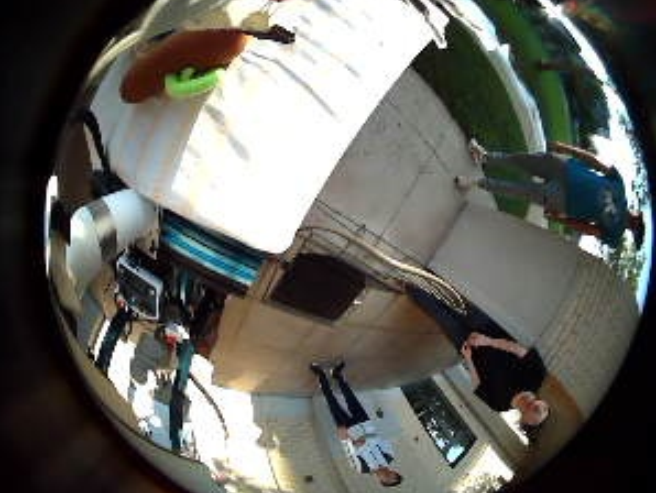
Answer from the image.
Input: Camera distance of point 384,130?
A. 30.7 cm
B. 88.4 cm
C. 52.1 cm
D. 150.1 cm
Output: B
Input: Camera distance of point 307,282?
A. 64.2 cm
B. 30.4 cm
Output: A
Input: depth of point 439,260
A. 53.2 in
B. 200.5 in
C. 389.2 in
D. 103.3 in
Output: A
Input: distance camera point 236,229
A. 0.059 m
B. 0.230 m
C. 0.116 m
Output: B
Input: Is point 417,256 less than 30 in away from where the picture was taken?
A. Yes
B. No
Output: B
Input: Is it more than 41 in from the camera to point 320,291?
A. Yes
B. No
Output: B
